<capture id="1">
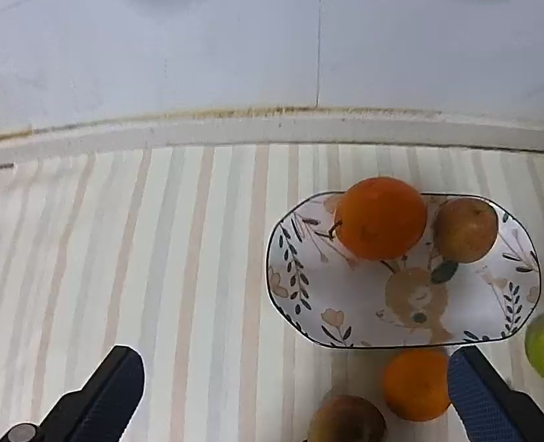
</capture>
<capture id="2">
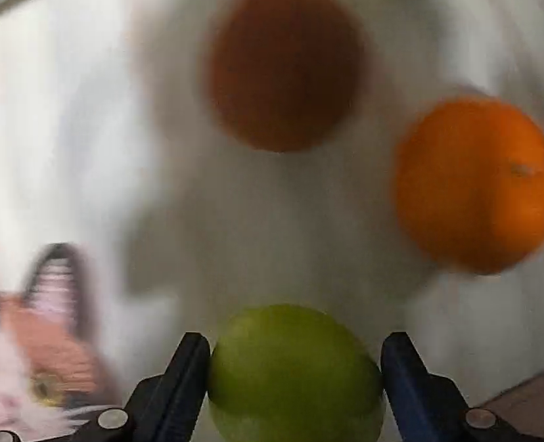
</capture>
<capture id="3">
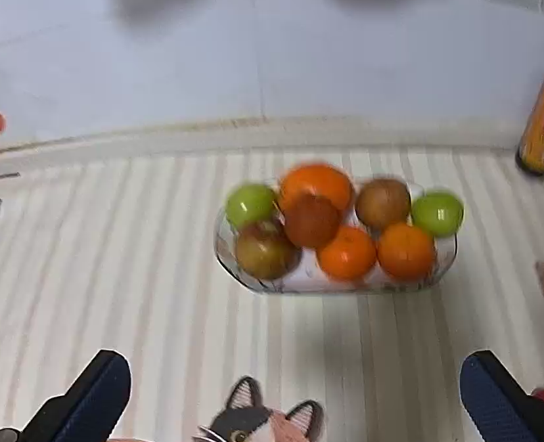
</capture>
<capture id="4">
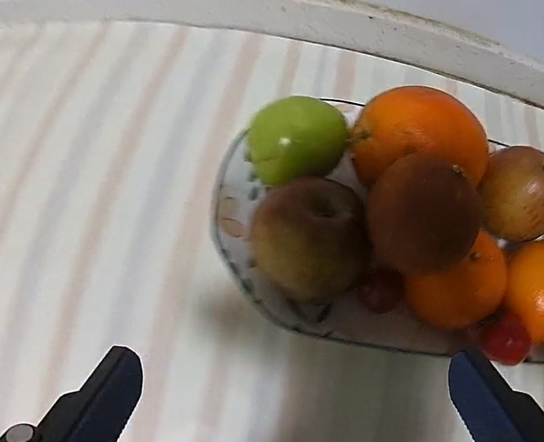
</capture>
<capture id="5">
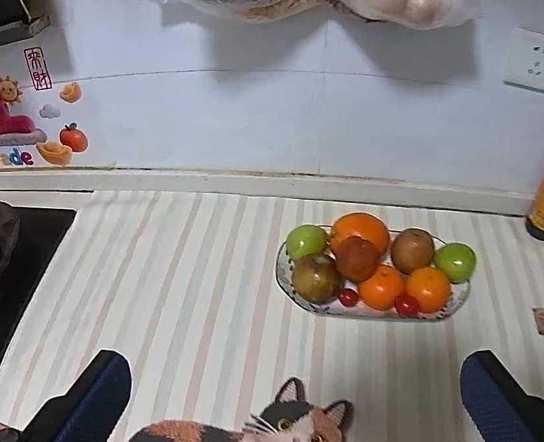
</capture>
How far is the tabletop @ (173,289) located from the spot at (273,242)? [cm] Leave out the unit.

16.7

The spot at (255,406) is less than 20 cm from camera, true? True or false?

False

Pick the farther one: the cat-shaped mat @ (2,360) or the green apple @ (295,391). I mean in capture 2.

cat-shaped mat

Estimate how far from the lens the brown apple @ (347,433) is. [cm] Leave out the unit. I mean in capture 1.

25.9

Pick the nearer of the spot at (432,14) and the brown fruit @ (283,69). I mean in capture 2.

brown fruit @ (283,69)

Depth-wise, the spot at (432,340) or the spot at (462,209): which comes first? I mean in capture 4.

spot at (462,209)

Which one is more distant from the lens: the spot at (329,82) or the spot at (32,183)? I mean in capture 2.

spot at (32,183)

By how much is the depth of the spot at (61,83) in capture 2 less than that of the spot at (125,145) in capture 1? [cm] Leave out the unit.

32.4

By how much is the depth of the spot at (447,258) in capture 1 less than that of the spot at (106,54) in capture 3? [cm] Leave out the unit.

8.8

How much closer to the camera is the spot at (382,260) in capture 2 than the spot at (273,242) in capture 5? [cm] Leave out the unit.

46.5

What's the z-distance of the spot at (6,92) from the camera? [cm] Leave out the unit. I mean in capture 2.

14.2

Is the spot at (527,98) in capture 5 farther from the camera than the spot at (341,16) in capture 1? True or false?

True

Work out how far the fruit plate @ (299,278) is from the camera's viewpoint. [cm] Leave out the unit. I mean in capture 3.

42.6

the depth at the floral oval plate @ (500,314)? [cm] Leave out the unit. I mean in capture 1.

33.2

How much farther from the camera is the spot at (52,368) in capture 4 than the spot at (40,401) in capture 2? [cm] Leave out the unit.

6.8

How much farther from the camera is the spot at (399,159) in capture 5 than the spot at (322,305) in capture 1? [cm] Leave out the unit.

25.5

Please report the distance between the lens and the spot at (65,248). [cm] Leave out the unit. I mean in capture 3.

48.2

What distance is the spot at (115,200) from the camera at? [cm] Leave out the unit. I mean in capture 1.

44.0

